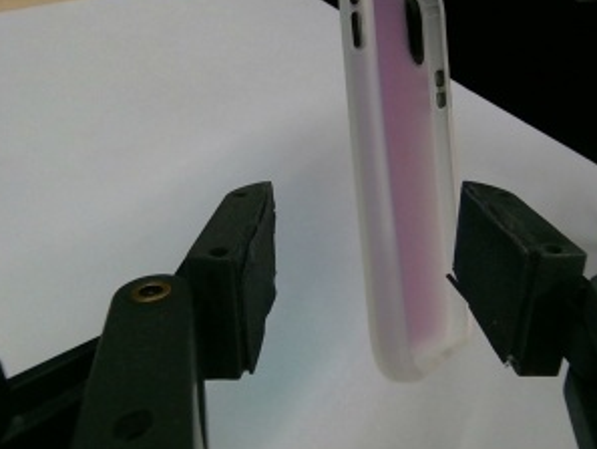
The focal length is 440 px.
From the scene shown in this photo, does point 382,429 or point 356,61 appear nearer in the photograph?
point 356,61

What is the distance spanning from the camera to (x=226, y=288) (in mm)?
77

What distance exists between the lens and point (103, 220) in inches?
9.97

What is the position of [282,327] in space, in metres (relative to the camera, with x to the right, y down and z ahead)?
(-0.008, 0.055, 0.236)

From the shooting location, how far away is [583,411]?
0.07m

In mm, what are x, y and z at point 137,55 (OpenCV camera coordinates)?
(-129, -137, 363)

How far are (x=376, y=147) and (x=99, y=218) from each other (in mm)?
185

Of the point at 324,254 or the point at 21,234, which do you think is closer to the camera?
the point at 21,234

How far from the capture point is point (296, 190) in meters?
0.31

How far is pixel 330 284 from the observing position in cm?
26.2

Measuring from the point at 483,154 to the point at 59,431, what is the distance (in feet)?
1.35

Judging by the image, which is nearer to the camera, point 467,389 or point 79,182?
point 467,389

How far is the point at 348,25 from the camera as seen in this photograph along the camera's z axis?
0.12 meters

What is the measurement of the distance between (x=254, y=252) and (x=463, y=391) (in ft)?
0.65

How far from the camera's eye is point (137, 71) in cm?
34.9

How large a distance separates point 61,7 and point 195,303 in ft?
1.32

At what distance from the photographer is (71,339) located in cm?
20.8
